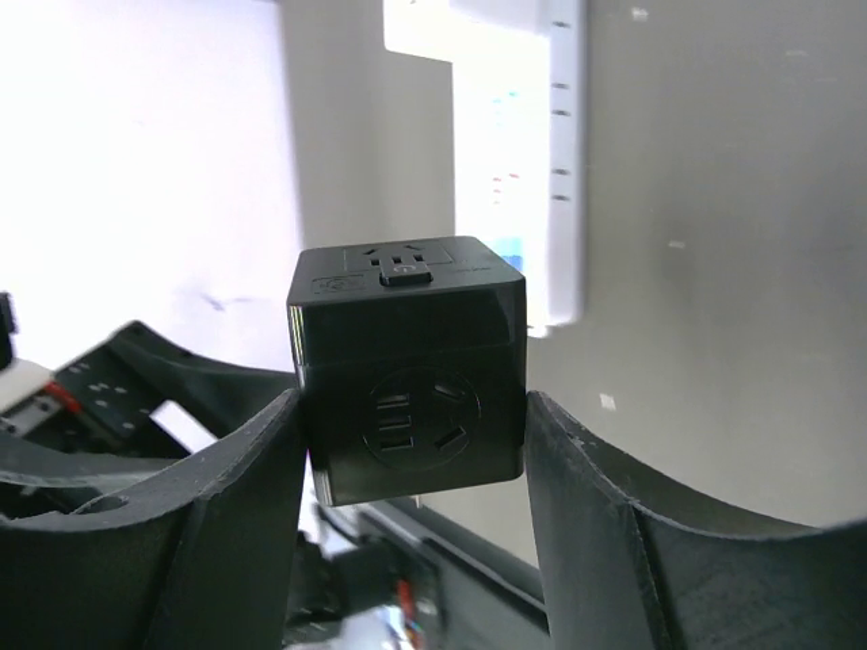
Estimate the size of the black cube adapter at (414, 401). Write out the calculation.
True span ≈ 7.5 cm
Edge pixels: (401, 242), (423, 493)
Span in the image = √((423 − 401)² + (493 − 242)²) = 252 px
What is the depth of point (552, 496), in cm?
10.8
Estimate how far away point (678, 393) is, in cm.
24.2
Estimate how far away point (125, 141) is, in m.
0.71
